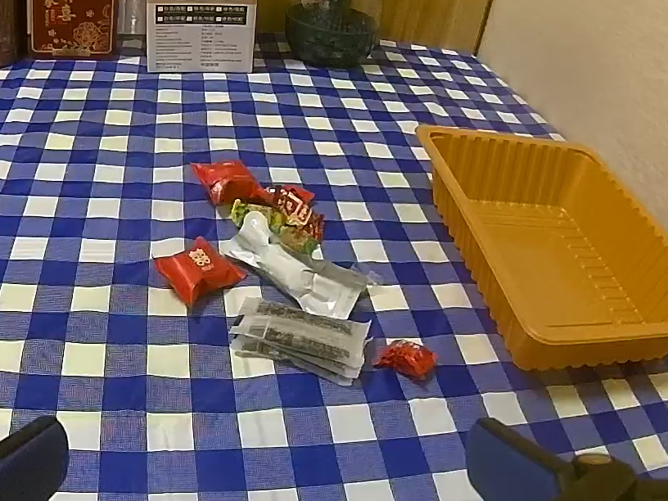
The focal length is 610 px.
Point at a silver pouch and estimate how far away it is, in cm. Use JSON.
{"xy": [297, 264], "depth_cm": 43.9}
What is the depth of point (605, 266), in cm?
52.0
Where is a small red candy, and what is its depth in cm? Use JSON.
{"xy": [403, 360], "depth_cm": 39.0}
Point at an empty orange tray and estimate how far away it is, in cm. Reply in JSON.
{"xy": [516, 223], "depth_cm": 55.9}
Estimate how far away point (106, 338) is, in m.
0.398
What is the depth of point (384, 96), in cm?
74.0
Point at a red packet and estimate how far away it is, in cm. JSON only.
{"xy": [200, 267], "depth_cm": 42.8}
